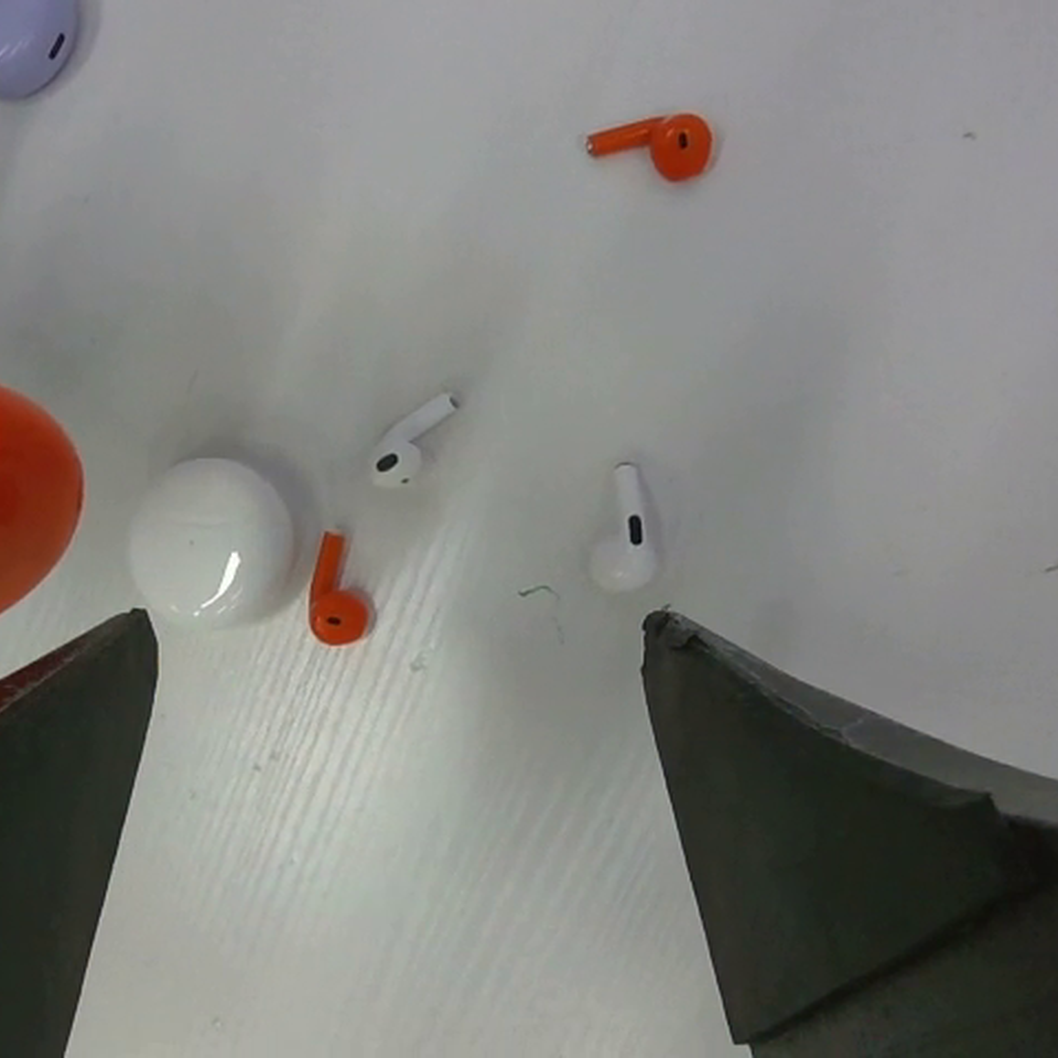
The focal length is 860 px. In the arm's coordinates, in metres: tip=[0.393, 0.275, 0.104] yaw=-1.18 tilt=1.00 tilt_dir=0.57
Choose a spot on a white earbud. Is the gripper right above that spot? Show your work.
White earbud: pixel (400, 461)
Where the gripper would land: (484, 620)
Gap right in the image ≈ -0.019 m
Gap up in the image ≈ 0.043 m
Image right, in the arm's axes = (cos(yaw), sin(yaw)) = (cos(-1.18), sin(-1.18)) = (0.381, -0.925)
Image up, in the arm's axes = (-sin(yaw), cos(yaw)) = (0.925, 0.381)
Move = gap right × image right + gap up × image up = -0.019 × (0.381, -0.925) + 0.043 × (0.925, 0.381) = (0.033, 0.034) m
Target = tip + move = (0.393, 0.275) + (0.033, 0.034) = (0.426, 0.309) m
Distance to move = √(0.033² + 0.034²) = 0.047 m
Lined up (within 0.02 m)? 0.047 ≥ 0.02, so no
